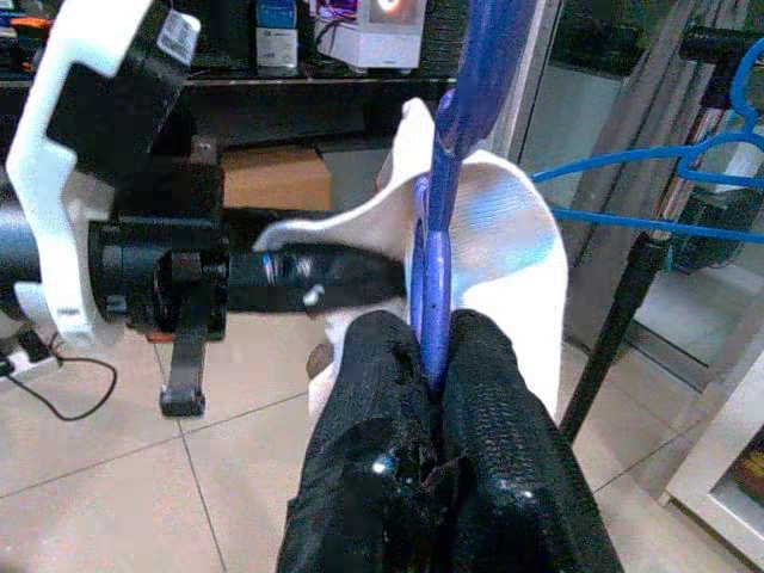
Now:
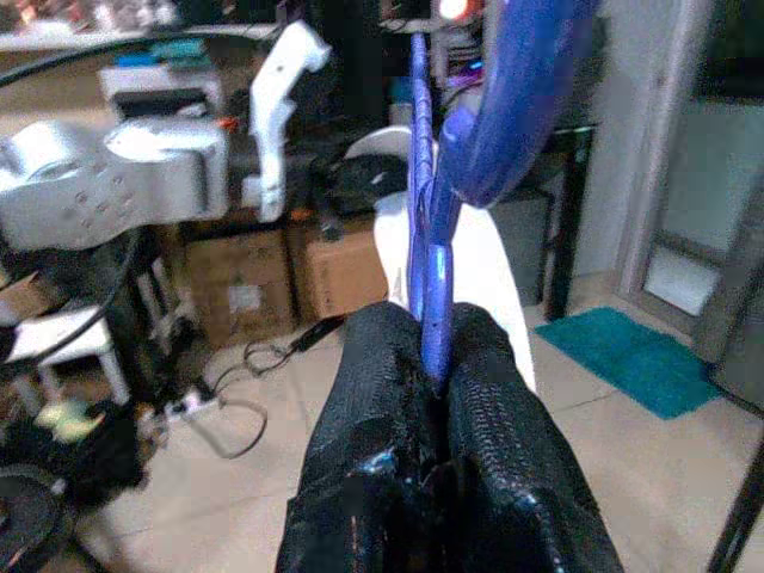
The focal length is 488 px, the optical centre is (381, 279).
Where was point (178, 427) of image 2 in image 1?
[3, 390]
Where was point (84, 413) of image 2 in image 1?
out of view
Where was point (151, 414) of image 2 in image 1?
out of view
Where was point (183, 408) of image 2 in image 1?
[9, 370]
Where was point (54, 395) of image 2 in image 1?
out of view
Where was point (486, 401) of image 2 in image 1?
on the gripper
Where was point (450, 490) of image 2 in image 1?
on the gripper
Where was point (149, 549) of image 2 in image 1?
out of view
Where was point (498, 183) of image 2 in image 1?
moved
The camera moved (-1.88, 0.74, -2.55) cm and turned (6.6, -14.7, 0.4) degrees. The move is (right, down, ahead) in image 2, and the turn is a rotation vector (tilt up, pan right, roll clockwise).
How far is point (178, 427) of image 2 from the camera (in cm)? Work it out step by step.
In image 1: (3, 390)
Lens distortion: small
With the camera's turn undone = (3, 390) rotated by (-6.6, 14.7, -0.4) degrees = (166, 432)
Disparity in x = 166 - 178 = -12 px
Pixels from centre = 166 - 381 = -215 px
Depth = (focal length * move right - pixels from centre * move ahead) / disparity = (488 * (-1.88) - (-215) * (-2.55)) / (-12) = (-917.44 - 548.25) / (-12) = -1465.69 / (-12) = 122.1 cm
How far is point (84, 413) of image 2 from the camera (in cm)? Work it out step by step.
In image 1: out of view, so can't triangulate
Estimated depth ≈ 107.8 cm
